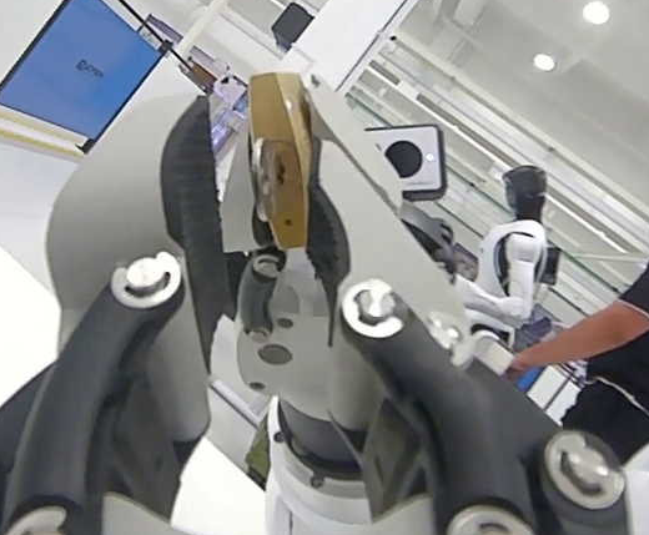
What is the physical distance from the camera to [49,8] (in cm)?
318.8

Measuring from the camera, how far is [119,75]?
14.121 feet

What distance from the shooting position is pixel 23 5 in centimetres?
301.3

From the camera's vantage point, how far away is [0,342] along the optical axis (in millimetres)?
536

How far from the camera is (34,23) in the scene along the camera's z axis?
3.18 meters

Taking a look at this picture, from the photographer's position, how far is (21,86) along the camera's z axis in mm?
3524
